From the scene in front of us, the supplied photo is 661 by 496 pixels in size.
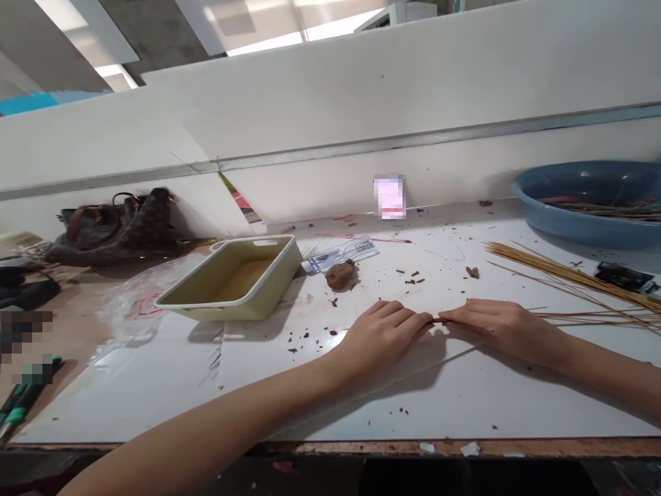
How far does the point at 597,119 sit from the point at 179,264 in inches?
44.94

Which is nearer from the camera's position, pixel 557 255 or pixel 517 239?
pixel 557 255

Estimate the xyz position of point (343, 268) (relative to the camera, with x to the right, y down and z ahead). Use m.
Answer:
(0.030, 0.058, 0.480)

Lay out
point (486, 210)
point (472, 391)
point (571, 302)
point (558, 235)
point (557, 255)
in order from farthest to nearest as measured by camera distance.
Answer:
1. point (486, 210)
2. point (558, 235)
3. point (557, 255)
4. point (571, 302)
5. point (472, 391)

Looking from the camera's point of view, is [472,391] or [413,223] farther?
[413,223]

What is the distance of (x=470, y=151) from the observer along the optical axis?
0.526m

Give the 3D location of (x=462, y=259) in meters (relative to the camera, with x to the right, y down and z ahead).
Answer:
(0.297, 0.035, 0.461)

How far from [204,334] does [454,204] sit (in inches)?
30.95

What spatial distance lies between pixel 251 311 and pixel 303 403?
215mm

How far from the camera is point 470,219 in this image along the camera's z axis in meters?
0.595

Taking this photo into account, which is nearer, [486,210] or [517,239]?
[517,239]

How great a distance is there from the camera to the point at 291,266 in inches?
20.95

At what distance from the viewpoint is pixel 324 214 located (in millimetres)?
813

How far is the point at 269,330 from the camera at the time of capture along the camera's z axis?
441 mm

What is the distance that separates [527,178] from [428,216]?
27.8cm

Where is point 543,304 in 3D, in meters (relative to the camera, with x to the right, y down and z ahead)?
(0.361, 0.128, 0.325)

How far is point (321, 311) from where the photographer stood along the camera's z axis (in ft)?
1.451

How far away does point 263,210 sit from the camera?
833 millimetres

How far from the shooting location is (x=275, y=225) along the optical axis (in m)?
0.903

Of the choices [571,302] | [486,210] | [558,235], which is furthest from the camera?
[486,210]

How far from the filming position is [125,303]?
0.518 m

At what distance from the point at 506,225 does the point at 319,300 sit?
0.541 meters

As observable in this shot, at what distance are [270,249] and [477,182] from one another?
64.4 centimetres
